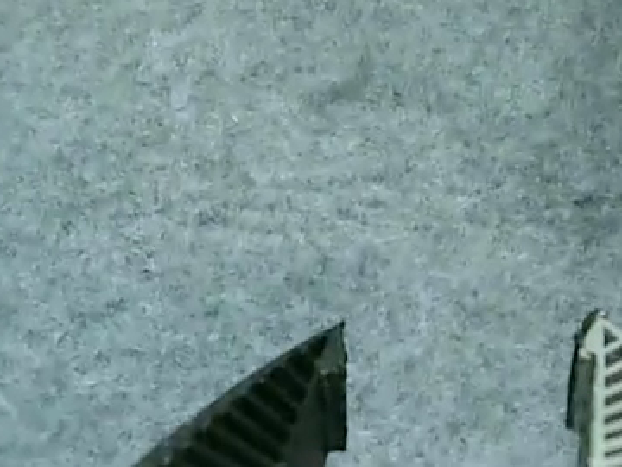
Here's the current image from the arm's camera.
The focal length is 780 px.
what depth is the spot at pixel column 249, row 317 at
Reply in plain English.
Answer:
The z-distance from the camera to the spot at pixel column 249, row 317 is 18.8 centimeters.
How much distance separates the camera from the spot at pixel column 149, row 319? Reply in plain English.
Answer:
Measured from the camera, the spot at pixel column 149, row 319 is 19.0 centimeters away.
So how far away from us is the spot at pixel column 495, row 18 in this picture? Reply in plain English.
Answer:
The scene depth at the spot at pixel column 495, row 18 is 20.3 centimeters.
